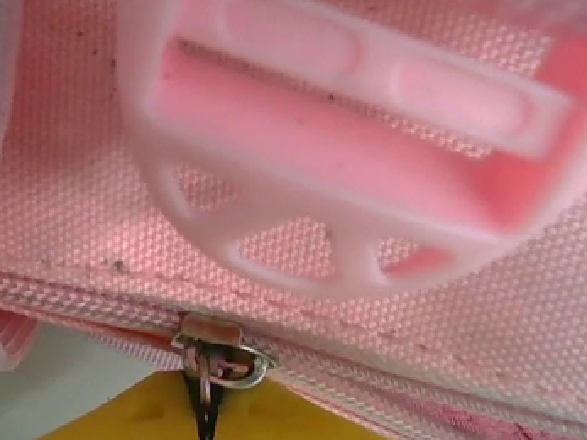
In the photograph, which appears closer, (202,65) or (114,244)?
(202,65)

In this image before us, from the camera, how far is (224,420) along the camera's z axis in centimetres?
7.8

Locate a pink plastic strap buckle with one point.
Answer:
(384,100)

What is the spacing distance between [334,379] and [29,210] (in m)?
0.045

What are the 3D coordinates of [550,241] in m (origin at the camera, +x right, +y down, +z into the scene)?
(0.029, 0.002, 0.080)

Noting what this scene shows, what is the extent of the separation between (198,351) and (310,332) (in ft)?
0.046

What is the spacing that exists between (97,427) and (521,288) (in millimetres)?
52

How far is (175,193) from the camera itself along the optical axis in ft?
0.186

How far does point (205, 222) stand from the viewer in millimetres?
60

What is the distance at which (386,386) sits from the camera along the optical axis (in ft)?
0.289

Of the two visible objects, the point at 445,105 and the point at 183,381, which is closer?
the point at 445,105

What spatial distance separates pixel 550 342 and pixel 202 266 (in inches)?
1.67

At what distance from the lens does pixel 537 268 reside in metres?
0.081

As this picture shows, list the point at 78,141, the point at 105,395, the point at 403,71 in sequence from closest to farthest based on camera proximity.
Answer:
1. the point at 403,71
2. the point at 78,141
3. the point at 105,395

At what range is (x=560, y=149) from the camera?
0.054 metres

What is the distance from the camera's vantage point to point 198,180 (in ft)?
0.188

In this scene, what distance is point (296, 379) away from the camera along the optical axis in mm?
89

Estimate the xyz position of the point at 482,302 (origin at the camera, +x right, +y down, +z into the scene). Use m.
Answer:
(0.022, 0.009, 0.083)
